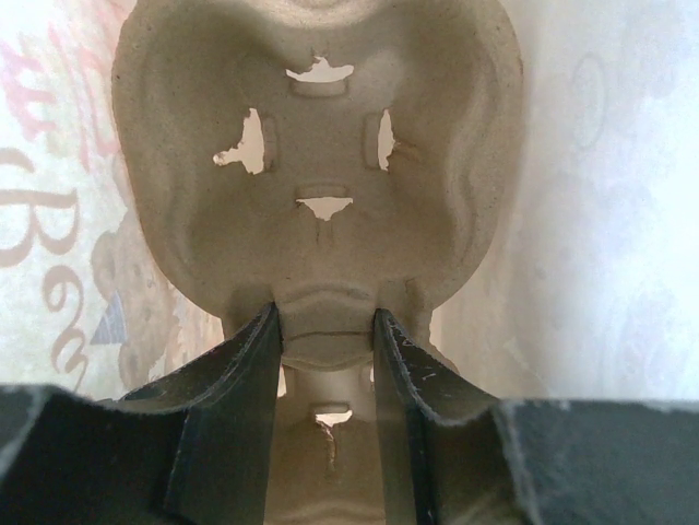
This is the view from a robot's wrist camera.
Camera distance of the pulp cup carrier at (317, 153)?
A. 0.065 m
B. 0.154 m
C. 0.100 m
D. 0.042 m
B.
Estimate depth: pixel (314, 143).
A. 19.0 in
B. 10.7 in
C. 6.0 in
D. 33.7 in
C.
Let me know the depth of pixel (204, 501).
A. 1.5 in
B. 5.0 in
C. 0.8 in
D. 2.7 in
D.
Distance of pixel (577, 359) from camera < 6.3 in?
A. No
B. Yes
A.
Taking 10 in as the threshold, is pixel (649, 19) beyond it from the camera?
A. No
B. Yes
A.
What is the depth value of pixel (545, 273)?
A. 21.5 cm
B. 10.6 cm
A.
